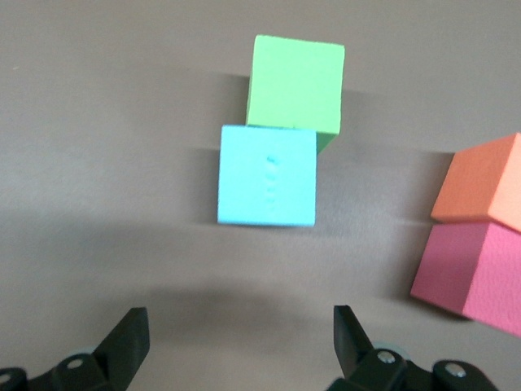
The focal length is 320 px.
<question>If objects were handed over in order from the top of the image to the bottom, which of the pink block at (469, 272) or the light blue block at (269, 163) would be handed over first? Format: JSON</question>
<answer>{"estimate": "the light blue block"}</answer>
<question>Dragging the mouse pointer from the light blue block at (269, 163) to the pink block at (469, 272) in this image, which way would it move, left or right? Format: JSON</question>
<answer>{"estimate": "right"}</answer>
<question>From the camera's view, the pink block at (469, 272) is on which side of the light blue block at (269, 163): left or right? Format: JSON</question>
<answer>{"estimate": "right"}</answer>
